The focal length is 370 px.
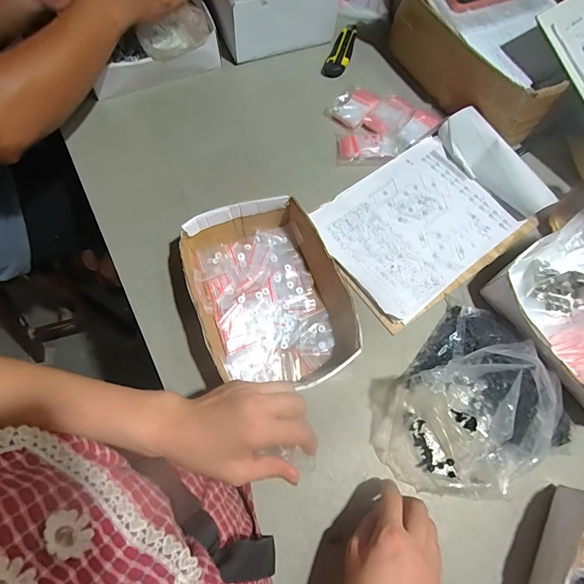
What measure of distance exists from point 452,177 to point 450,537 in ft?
1.657

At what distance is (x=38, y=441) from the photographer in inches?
9.02

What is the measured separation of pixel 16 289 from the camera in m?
1.265

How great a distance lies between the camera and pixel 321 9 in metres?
0.631

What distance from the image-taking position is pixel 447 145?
0.614m

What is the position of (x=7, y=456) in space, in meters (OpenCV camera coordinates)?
(-0.163, 0.094, 0.212)

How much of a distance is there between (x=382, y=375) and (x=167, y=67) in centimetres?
59.6

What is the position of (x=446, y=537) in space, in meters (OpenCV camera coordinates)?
(0.175, 0.277, 0.418)

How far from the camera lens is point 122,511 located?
0.743 feet

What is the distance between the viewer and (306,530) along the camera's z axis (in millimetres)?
407

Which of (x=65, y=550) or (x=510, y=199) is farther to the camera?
(x=510, y=199)

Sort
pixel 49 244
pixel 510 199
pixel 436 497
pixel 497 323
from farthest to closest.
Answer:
pixel 49 244 > pixel 510 199 > pixel 497 323 > pixel 436 497

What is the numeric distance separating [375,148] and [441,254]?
0.204 meters

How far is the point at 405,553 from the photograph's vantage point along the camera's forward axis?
1.106 feet

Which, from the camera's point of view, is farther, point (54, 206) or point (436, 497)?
point (54, 206)

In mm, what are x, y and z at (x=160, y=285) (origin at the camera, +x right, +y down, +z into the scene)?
(-184, -9, 516)

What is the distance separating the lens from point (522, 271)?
53.5 centimetres

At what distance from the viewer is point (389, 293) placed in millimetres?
524

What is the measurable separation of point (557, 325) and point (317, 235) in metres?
0.345

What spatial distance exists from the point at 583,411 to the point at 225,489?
0.465 meters

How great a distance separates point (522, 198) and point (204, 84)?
567mm

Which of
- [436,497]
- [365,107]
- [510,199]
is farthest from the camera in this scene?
[365,107]

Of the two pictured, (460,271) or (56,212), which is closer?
(460,271)
